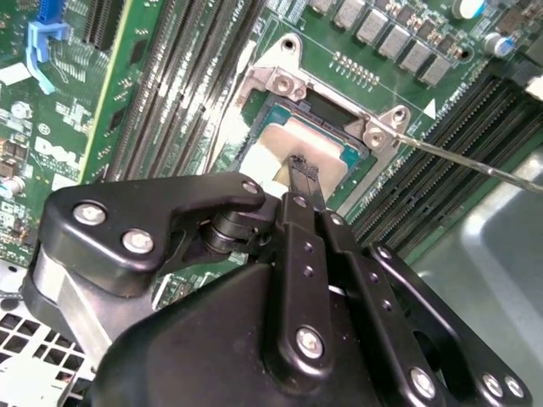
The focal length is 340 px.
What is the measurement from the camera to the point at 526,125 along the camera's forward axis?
0.465 ft

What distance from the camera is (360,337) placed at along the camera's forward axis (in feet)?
0.270

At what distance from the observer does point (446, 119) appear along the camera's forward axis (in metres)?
0.145

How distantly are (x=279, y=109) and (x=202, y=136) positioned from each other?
3.8 centimetres

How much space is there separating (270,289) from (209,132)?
92mm

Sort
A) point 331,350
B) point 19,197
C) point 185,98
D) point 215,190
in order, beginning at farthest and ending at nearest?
point 19,197
point 185,98
point 215,190
point 331,350

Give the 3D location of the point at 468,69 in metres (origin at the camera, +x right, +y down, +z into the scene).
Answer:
(0.080, -0.053, 0.134)

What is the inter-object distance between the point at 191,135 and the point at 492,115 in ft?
0.425

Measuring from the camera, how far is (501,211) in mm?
161

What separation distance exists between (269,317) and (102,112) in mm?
95

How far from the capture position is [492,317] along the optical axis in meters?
0.137

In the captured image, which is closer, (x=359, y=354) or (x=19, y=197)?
(x=359, y=354)

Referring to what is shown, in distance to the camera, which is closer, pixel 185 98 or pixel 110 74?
pixel 110 74

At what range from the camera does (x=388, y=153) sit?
15.4cm

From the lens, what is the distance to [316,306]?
0.074 m

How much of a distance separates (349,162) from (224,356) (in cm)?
11.1

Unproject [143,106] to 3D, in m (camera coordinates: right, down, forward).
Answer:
(-0.055, -0.041, 0.145)

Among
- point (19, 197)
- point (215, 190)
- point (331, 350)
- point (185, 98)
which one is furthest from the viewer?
point (19, 197)

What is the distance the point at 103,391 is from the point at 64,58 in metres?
0.140

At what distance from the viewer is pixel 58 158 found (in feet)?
0.540

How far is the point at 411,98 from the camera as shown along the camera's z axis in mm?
141

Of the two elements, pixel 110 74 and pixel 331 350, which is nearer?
pixel 331 350

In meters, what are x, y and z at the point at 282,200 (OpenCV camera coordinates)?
(0.005, 0.000, 0.124)
